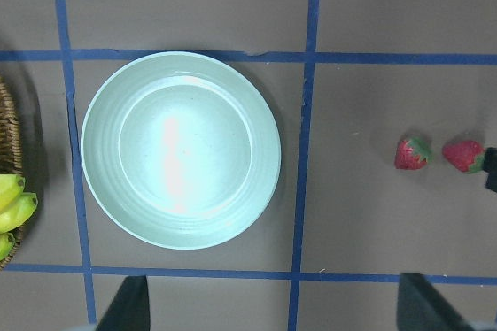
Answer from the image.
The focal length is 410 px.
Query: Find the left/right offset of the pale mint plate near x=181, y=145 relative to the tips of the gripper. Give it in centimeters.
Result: left by 8.0
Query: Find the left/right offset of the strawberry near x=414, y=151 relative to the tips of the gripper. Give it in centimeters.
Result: right by 14.6
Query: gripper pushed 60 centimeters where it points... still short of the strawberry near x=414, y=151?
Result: No
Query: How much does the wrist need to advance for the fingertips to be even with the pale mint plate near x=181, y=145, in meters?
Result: 0.271
